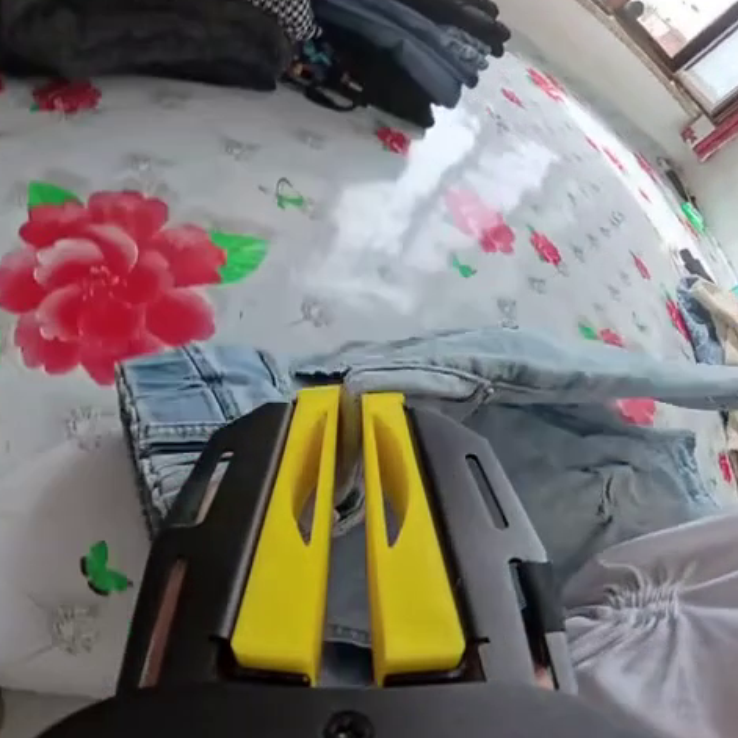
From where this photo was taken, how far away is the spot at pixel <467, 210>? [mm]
About 732 mm.
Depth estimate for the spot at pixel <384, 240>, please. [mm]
Its depth is about 580 mm.
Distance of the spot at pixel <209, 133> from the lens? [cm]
Roughly 50.3 cm.
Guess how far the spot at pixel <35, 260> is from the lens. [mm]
Around 328 mm.
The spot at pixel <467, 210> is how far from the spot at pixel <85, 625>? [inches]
Close to 30.2 in.
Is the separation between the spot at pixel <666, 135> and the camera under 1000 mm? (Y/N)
N.
